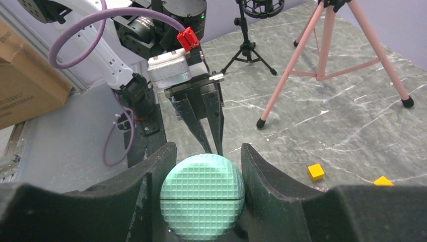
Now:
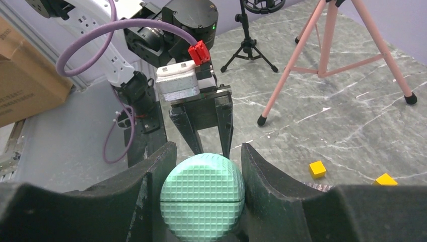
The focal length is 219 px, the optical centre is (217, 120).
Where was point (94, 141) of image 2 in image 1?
[94, 143]
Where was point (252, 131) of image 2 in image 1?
[251, 134]
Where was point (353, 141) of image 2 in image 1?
[351, 144]
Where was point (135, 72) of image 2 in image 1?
[134, 74]
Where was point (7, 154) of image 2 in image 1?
[7, 156]
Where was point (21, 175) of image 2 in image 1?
[21, 178]
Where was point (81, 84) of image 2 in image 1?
[80, 86]
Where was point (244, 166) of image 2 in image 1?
on the gripper
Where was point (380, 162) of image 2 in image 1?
[377, 165]
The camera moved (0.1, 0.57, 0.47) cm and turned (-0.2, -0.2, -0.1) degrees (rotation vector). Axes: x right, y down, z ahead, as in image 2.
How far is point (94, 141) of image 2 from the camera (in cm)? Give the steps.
Match in image 1: (94, 143)
Lens distortion: small
Without the rotation = (94, 143) rotated by (0.2, 0.2, 0.1) degrees = (95, 142)
Shift in x = 95 - 94 = 1 px, too small to triangulate
Estimated depth ≈ 68.1 cm
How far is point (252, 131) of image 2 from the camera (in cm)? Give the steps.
Match in image 1: (251, 134)
Lens distortion: small
Without the rotation = (251, 134) rotated by (0.2, 0.2, 0.1) degrees = (252, 133)
Shift in y = 133 - 131 = 2 px, too small to triangulate
Estimated depth ≈ 56.8 cm
